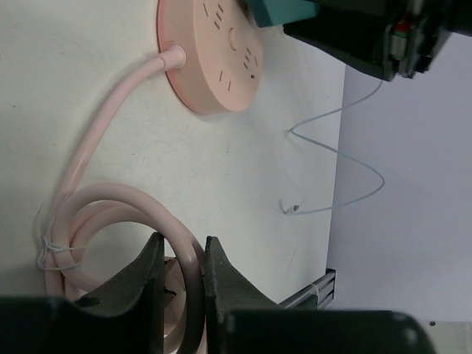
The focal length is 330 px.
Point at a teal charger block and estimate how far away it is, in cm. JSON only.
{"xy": [269, 12], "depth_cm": 22.6}
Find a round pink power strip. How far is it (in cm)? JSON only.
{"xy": [216, 33], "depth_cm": 20.9}
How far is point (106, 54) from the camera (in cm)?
17.6
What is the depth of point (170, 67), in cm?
20.2
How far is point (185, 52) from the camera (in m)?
0.200
